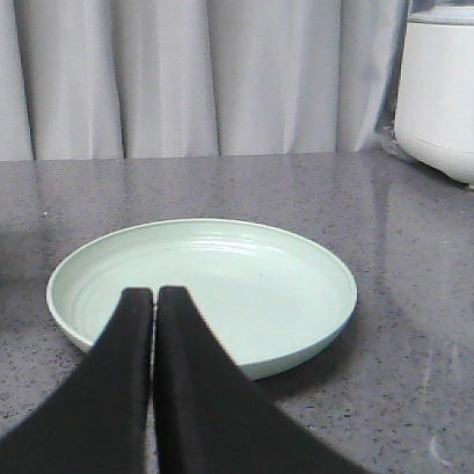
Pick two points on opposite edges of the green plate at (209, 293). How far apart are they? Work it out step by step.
Actual size: about 19.2 cm
Opposite edges: (55, 268), (350, 317)
Size in the image = sqrt((350 - 55)^2 + (317 - 268)^2) = 299 px
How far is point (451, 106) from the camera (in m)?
0.58
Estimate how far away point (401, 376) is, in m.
0.32
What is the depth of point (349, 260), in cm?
45.6
